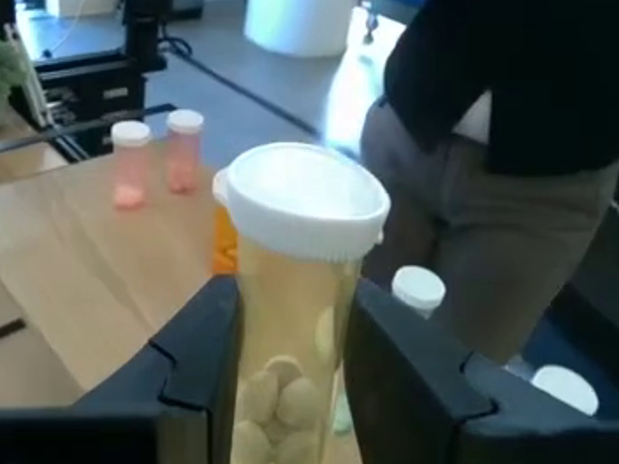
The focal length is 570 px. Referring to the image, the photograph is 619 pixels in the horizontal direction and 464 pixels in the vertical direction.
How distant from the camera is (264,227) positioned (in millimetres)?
89

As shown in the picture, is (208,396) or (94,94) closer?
(208,396)

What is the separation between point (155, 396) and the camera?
0.061m

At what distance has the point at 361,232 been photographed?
89 millimetres

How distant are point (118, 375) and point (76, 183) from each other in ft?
1.417

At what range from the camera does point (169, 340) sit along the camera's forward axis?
0.076 m

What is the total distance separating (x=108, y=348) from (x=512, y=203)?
0.462 m

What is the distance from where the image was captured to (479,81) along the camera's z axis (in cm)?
57.4

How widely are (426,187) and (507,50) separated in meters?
0.189

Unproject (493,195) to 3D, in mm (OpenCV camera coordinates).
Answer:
(194, -39, 634)

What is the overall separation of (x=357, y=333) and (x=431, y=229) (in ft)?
2.076

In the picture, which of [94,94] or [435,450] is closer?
[435,450]

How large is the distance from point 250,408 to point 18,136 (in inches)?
29.48

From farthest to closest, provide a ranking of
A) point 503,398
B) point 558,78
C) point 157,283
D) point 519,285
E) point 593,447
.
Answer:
point 519,285 > point 558,78 > point 157,283 > point 503,398 > point 593,447

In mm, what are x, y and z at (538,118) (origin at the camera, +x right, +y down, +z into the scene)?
(218, -109, 567)

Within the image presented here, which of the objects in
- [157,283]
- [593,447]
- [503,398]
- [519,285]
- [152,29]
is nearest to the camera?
[593,447]

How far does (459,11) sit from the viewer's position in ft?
1.802

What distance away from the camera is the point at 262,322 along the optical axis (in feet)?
0.319

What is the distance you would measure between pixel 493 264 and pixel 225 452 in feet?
2.039

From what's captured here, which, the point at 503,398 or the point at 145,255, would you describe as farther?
the point at 145,255

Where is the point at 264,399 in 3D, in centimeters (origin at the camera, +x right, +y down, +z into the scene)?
(-0.9, 3.1, 10.5)

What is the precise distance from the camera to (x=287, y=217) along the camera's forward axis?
0.285 ft

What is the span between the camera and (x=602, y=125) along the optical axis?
1.843ft
